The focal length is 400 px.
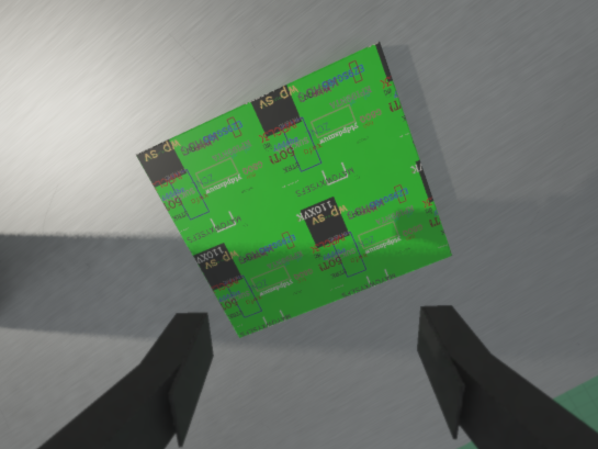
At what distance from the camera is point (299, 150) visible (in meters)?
0.218

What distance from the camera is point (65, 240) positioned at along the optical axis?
0.870 ft

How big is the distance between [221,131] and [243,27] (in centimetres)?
6.1

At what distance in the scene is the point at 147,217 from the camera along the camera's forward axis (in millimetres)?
259

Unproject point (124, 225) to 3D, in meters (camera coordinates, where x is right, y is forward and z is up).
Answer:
(-0.111, 0.261, -0.001)

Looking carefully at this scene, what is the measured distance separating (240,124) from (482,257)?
6.90 inches

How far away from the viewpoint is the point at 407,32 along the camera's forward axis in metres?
0.225

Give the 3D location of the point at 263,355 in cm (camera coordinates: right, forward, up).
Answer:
(-2.5, 28.7, -9.4)

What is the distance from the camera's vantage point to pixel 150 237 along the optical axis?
0.263m

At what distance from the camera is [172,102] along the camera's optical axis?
0.783ft

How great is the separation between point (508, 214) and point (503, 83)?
3.12 inches

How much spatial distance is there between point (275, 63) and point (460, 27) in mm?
104

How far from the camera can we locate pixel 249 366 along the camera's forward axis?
290mm

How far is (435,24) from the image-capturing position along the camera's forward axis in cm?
22.3
